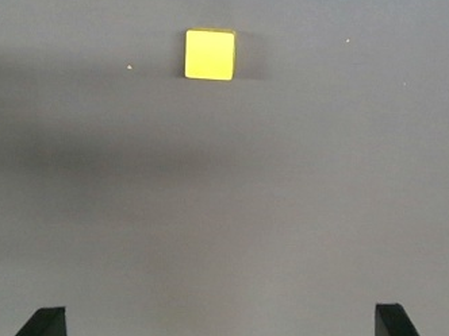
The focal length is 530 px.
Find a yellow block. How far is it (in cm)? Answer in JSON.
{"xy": [208, 47], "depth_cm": 53.9}
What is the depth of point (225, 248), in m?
0.65
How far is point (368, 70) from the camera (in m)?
0.59
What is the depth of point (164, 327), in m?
0.68
